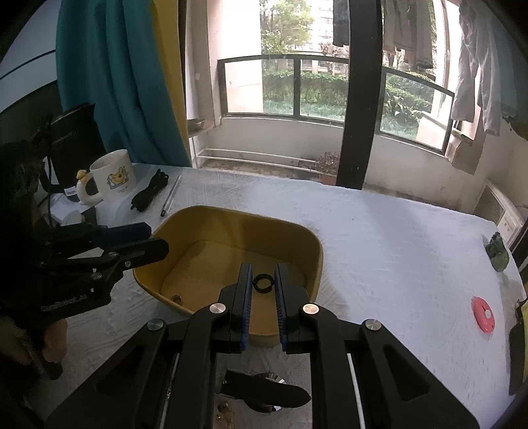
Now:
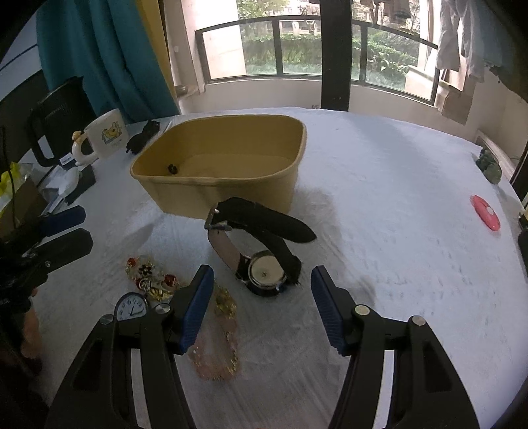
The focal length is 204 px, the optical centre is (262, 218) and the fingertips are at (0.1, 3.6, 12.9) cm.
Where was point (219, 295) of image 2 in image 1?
[221, 406]
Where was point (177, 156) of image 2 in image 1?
[183, 241]
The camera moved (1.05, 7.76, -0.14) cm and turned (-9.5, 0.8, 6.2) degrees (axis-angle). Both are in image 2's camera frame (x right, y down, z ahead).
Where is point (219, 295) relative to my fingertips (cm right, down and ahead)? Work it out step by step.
Match in image 1: (221, 406)
Lens distortion: too large to triangulate
Depth by eye ≈ 13.1 cm
Right of the camera ≈ -3.0 cm
Down from the camera ≈ 5.3 cm
From the fingertips = (right, down, depth) - fingertips = (-3.0, 5.3, 13.1) - (0.1, 3.6, 12.9) = (-3.1, 1.7, 0.2) cm
Would closing now pinch that exact spot? maybe
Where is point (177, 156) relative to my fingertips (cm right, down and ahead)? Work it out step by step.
Match in image 1: (183, 241)
Lens distortion: too large to triangulate
Depth by eye ≈ 23.0 cm
Right of the camera ≈ -10.6 cm
Down from the camera ≈ -7.8 cm
From the fingertips = (right, down, depth) - fingertips = (-10.6, -7.8, 23.0) - (0.1, 3.6, 12.9) = (-10.7, -11.4, 10.1) cm
Would closing now pinch that exact spot? no
